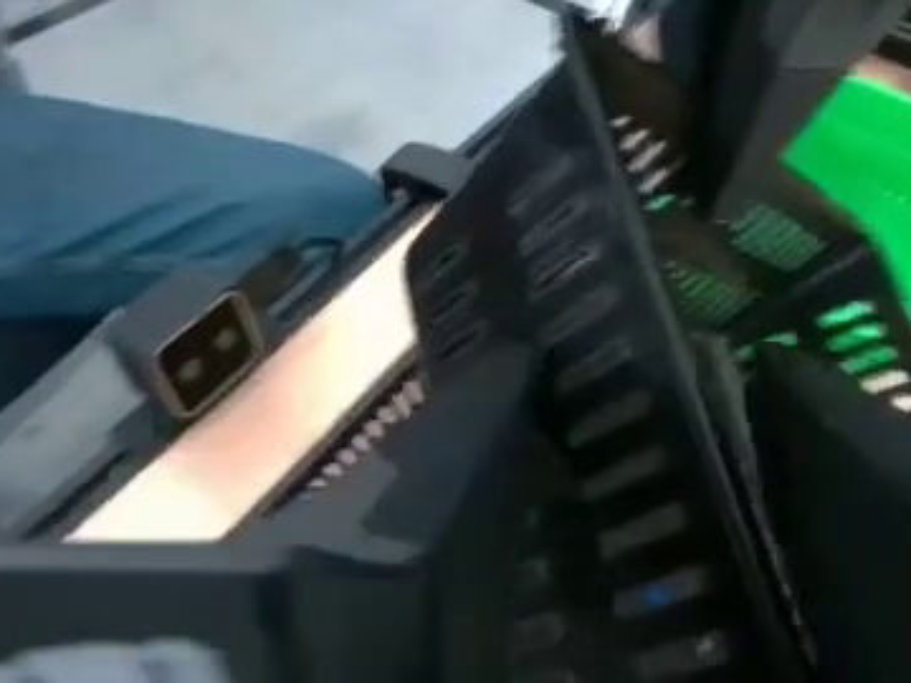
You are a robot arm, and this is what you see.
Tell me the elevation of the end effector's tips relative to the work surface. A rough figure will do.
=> Approximately 21 cm.
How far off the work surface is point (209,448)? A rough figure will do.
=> Approximately 0 cm.
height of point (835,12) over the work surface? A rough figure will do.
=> Approximately 23 cm.
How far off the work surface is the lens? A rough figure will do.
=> Approximately 30 cm.
